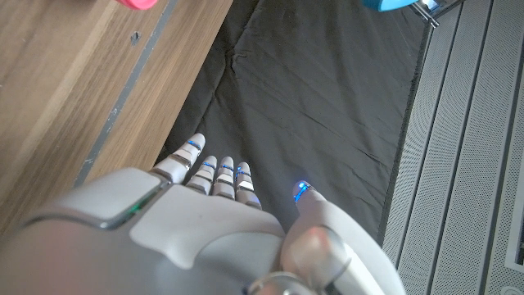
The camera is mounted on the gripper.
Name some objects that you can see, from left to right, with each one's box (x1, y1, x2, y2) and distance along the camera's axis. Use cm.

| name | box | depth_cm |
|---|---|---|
| black fabric sheet | [165, 0, 423, 237] | 67.0 |
| grey perforated metal panel | [383, 9, 458, 265] | 141.4 |
| grey perforated metal panel | [398, 0, 490, 294] | 114.8 |

